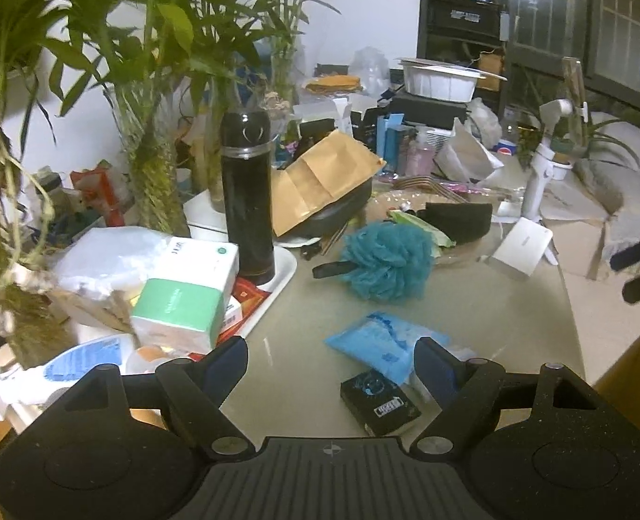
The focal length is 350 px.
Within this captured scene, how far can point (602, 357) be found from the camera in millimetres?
846

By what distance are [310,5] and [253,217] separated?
1.34 metres

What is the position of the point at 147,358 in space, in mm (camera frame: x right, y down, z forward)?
(-170, 96, 300)

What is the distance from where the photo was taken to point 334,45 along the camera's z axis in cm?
133.3

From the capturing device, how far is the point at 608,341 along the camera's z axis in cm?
90.1

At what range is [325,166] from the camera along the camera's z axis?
0.56 metres

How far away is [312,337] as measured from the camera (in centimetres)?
41.5

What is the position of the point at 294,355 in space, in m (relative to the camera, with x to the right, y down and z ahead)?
(-0.030, 0.110, 0.389)

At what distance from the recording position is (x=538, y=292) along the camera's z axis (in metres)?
0.49

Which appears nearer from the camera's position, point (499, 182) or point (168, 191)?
point (168, 191)

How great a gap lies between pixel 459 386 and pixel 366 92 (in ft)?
3.44

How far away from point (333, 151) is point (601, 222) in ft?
4.16

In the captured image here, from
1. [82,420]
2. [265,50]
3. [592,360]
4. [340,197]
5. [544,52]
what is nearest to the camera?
[82,420]

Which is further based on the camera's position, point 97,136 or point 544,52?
point 544,52

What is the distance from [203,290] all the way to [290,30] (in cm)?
65.3

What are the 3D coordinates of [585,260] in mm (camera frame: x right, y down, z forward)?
(1150, -1, 1183)

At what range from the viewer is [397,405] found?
307mm

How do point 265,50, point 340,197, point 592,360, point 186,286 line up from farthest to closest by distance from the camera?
point 592,360, point 265,50, point 340,197, point 186,286

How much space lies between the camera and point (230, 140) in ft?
1.25

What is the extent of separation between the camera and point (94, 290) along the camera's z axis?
0.36 meters

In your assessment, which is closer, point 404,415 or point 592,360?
point 404,415

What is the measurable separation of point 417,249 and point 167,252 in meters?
0.31

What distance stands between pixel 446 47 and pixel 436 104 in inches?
26.79
